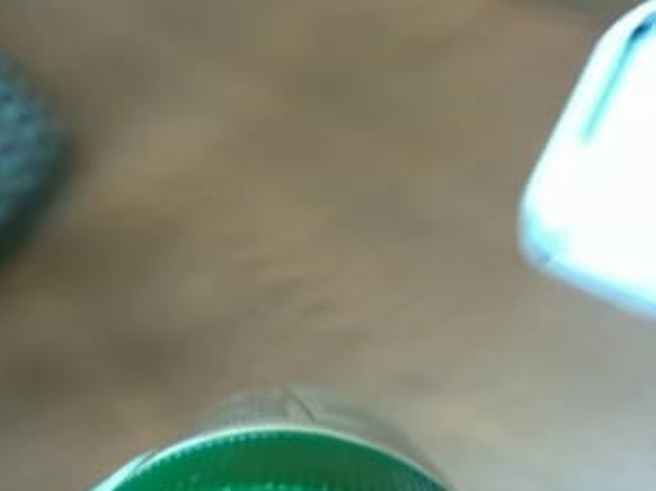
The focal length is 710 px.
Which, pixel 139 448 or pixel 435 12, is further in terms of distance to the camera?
pixel 435 12

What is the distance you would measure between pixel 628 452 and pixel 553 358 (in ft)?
0.20

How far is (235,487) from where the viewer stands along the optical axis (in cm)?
7.0

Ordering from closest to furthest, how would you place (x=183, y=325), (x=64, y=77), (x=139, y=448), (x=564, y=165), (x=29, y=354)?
(x=564, y=165) → (x=139, y=448) → (x=183, y=325) → (x=29, y=354) → (x=64, y=77)

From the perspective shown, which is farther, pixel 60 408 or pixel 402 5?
pixel 402 5

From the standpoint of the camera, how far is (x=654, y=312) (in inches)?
14.83

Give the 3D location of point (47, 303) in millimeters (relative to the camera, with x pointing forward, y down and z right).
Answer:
(528, 44, -213)

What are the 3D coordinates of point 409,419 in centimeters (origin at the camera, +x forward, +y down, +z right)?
(39.1, 9.7, 4.5)

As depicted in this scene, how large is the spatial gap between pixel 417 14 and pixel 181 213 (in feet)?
0.75

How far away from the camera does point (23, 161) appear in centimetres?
53.1

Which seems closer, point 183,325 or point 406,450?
point 406,450

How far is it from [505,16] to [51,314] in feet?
1.28

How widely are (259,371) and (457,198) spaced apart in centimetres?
16.4

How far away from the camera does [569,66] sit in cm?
47.3

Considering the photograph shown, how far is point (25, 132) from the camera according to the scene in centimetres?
53.0

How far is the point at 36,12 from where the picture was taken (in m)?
0.73

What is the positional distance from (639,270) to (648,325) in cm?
4.8

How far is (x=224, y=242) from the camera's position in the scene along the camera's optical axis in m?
0.50

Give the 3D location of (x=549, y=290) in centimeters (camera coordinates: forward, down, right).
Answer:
(40.1, 2.6, 12.3)

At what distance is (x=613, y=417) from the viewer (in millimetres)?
357

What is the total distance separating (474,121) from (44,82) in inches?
16.38

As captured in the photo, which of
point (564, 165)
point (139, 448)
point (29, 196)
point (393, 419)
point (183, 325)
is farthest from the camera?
point (29, 196)

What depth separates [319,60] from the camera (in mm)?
556
